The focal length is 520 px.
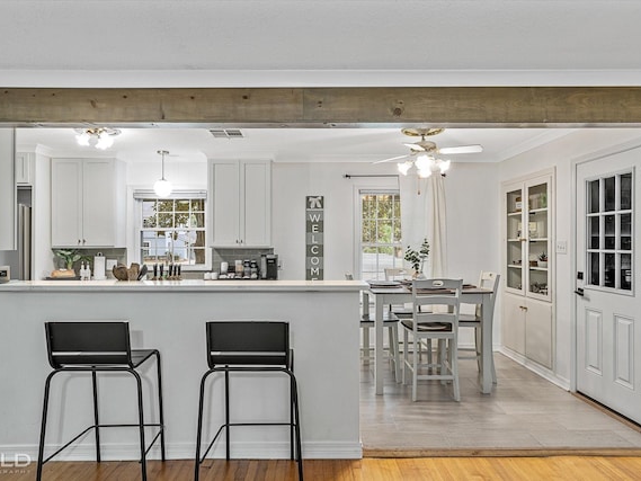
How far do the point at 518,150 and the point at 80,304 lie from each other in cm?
480

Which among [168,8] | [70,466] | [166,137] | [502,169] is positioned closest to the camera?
[168,8]

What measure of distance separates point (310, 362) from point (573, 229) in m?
2.83

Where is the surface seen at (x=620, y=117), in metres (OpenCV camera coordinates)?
(1.88, -0.77, 3.29)

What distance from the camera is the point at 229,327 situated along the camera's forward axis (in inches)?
111

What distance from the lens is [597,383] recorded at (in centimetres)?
434

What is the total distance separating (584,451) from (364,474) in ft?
4.87

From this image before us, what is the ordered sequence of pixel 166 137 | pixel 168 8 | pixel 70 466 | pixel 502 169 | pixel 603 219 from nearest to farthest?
pixel 168 8 → pixel 70 466 → pixel 603 219 → pixel 166 137 → pixel 502 169

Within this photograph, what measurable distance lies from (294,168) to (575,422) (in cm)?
417

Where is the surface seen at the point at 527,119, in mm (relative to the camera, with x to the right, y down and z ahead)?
(1303, -758, 3282)

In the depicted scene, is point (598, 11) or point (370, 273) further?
point (370, 273)

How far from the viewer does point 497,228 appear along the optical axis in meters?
6.55

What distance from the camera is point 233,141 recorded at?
19.0ft

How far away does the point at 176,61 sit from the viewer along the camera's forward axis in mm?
3169

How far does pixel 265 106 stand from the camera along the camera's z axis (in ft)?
10.8

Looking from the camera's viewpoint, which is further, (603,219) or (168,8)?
(603,219)

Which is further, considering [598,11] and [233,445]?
[233,445]

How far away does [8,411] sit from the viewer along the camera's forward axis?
324cm

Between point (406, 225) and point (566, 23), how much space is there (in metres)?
4.01

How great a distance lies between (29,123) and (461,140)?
4.08 metres

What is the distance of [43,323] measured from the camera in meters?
3.26

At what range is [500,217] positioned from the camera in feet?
21.3

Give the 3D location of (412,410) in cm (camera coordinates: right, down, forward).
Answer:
(74, 137, 419)
